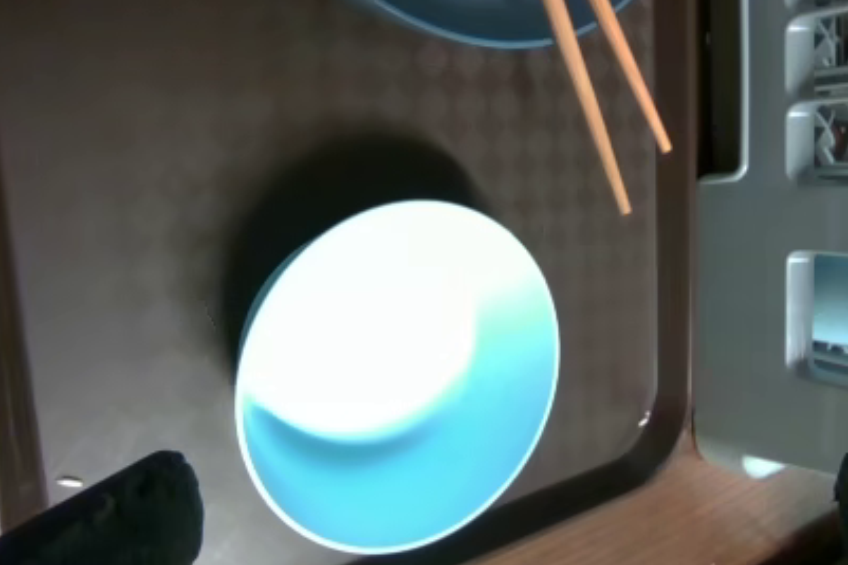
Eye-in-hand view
Q: How far does the hand need to go straight ahead to be even with the bowl at x=396, y=379 in centimeters?
A: 15.2 centimeters
Q: How far sideways must you move the gripper to be aligned with the bowl at x=396, y=379 in centimeters?
A: left: 4.7 centimeters
